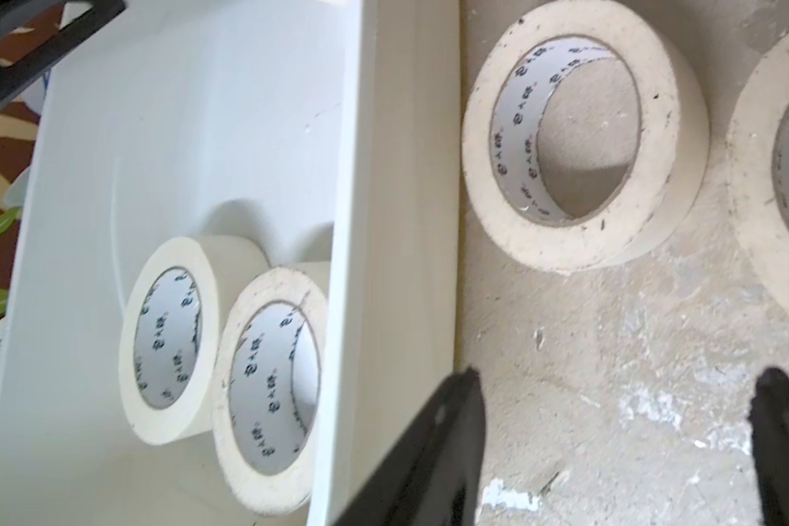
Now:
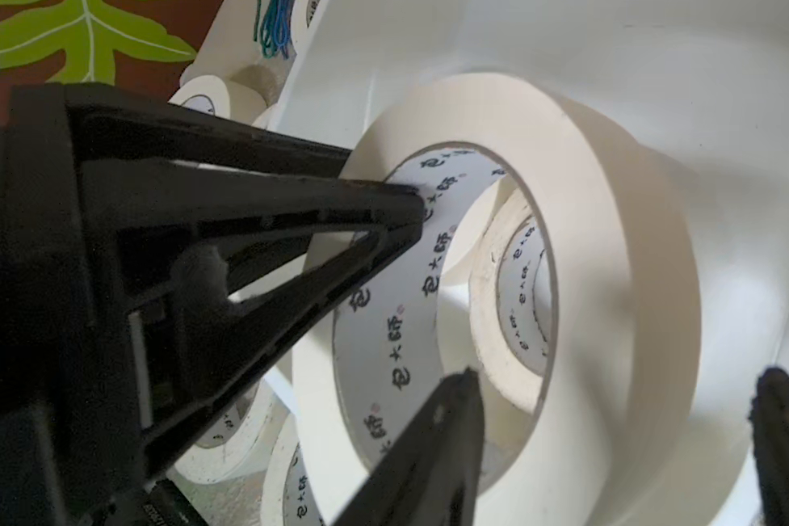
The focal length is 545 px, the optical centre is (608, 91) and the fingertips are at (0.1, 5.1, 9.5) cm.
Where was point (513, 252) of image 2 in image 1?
[244, 366]
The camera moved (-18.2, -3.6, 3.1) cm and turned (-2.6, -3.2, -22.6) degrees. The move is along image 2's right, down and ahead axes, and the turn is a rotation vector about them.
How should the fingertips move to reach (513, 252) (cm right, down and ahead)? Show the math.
In image 1: (244, 366)
Lens distortion: small
With the camera's turn undone = (244, 366) rotated by (2.6, 3.2, 22.6) degrees = (223, 181)
Shift in x = 223 − 513 = -290 px
Pixels from centre = 223 − 608 = -385 px
Depth = (focal length × move right − pixels from centre × move ahead) ÷ shift = (545 × (-18.2) − (-385) × 3.1) ÷ (-290) = (-9919 − (-1193.5)) ÷ (-290) = -8725.5 ÷ (-290) = 30.1 cm
Right of the camera ≈ -5.3 cm
Down from the camera ≈ 8.3 cm
Offset = (right, down, depth) − fingertips = (-5.3, 8.3, 30.1) − (0.1, 5.1, 9.5) = (-5.4, 3.2, 20.6) cm
Would closing now pinch that exact spot? no
